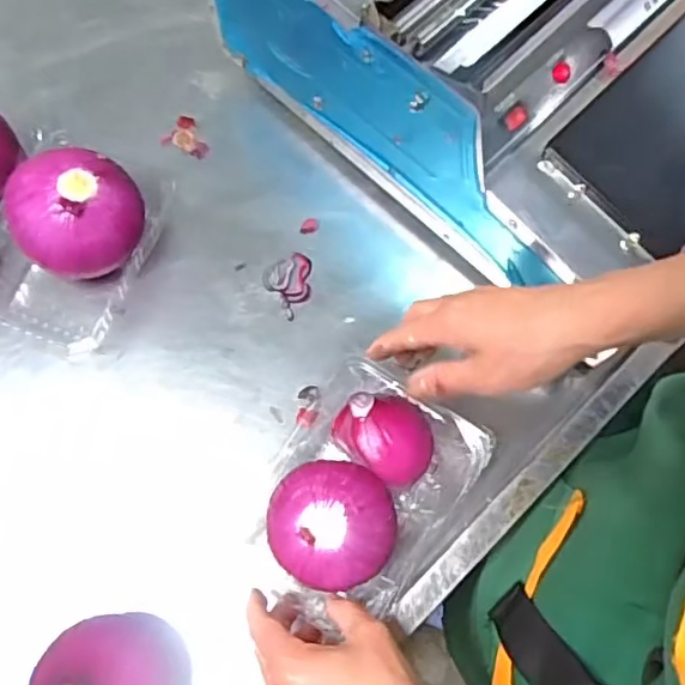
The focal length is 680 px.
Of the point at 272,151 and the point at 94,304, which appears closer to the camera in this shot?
the point at 94,304

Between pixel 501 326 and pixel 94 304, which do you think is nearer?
pixel 501 326

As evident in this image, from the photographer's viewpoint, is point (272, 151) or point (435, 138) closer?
point (435, 138)

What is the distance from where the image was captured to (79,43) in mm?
654

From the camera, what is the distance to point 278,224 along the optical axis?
23.03 inches

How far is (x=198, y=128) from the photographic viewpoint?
2.031 feet

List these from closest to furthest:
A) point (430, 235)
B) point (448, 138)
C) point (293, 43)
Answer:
point (448, 138) < point (293, 43) < point (430, 235)

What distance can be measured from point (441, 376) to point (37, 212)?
0.316 meters

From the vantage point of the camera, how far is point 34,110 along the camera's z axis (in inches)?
24.09

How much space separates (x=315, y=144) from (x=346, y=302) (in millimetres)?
153

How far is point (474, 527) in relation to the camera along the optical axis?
47.1 cm

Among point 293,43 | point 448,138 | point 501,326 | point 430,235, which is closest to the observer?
point 501,326

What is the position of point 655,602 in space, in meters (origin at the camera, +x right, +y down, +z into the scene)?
(0.143, 0.119, 0.307)

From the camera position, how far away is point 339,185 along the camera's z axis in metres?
0.610

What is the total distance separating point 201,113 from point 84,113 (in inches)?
4.11

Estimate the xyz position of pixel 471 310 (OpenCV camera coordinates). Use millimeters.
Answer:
(76, -18, 402)

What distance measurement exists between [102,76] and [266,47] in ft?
0.582

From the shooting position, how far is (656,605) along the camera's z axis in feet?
1.003

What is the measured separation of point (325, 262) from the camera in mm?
578

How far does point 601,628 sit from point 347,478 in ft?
0.586

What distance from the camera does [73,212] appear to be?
498 mm

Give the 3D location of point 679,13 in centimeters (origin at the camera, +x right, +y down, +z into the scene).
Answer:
(25.3, -24.6, 53.0)

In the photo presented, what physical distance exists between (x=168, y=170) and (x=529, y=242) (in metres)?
0.315
